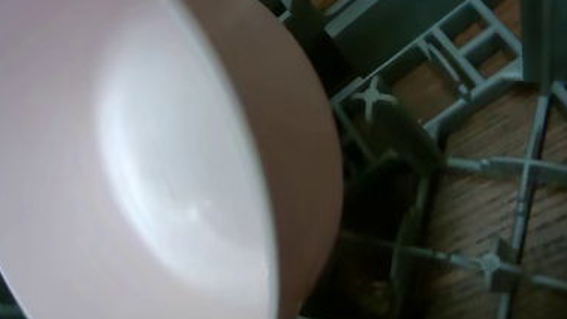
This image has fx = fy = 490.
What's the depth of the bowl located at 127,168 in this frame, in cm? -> About 15.9cm
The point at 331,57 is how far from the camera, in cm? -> About 19.5cm
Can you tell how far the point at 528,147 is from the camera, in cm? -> About 19.4cm
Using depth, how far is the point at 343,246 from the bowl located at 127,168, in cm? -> About 10.6cm
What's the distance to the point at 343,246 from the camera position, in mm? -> About 219mm
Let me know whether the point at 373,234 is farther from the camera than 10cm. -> Yes
